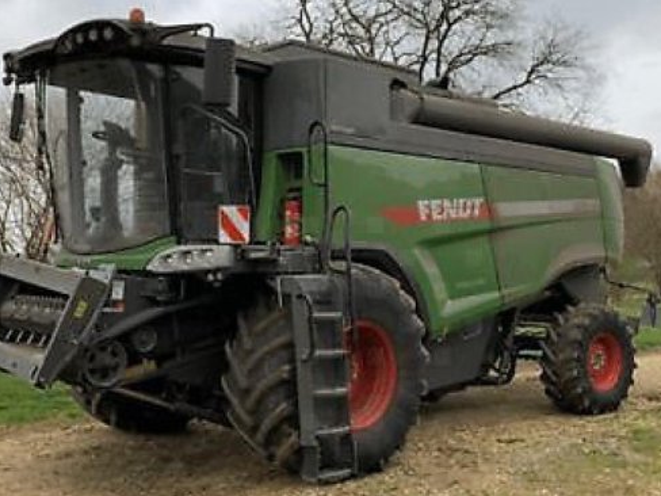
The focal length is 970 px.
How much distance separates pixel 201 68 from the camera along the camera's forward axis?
6697mm

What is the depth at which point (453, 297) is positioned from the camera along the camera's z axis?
26.0ft

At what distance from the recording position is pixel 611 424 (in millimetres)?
8268

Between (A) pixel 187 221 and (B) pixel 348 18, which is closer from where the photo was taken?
(A) pixel 187 221

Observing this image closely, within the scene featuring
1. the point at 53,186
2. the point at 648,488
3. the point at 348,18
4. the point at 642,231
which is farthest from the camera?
the point at 348,18

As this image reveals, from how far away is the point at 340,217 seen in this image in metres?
6.92

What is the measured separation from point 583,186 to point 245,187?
4214 mm

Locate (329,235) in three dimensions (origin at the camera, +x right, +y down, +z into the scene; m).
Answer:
(0.00, -0.09, 6.80)

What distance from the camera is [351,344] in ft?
22.4

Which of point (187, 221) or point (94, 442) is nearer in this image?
point (187, 221)

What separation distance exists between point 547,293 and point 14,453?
5080 mm

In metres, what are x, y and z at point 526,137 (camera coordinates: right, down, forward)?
(1.84, -1.04, 9.09)

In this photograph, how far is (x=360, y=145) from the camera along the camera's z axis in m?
7.19

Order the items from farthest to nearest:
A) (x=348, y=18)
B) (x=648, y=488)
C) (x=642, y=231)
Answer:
(x=348, y=18) > (x=642, y=231) > (x=648, y=488)

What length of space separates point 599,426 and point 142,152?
14.6 feet

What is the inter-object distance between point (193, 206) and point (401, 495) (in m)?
2.37

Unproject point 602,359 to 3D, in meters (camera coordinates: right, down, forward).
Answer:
(2.60, 1.07, 9.28)

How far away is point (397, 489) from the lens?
20.3 ft

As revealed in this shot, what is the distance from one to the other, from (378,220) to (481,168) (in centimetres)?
150

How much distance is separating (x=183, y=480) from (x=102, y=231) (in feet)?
6.07

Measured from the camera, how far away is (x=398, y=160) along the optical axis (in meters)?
7.48

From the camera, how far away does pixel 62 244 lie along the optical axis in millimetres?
7119

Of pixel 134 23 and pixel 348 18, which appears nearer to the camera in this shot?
pixel 134 23
